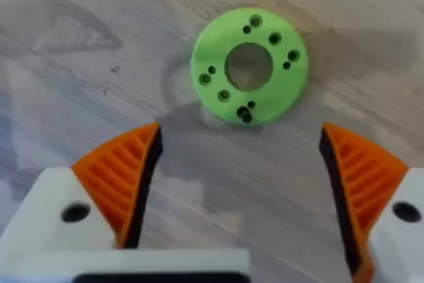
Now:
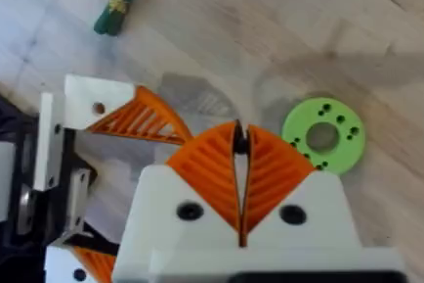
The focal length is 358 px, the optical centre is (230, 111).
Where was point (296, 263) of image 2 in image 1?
on the gripper
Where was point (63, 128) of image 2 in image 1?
out of view
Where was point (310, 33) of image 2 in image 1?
out of view
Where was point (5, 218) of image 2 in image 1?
out of view
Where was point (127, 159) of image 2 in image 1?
out of view
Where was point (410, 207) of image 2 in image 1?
hidden
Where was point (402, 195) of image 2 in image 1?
hidden
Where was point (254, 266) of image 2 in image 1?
on the gripper
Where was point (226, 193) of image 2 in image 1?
on the gripper
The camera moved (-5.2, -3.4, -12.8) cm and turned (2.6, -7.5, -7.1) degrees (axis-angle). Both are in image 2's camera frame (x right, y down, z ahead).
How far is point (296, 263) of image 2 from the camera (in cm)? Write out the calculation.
Same point in image 1: it moves with the camera, so can't triangulate
Depth by eye ≈ 9.3 cm
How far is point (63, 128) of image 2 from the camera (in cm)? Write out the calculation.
Same point in image 1: out of view, so can't triangulate
Depth by eye ≈ 26.7 cm
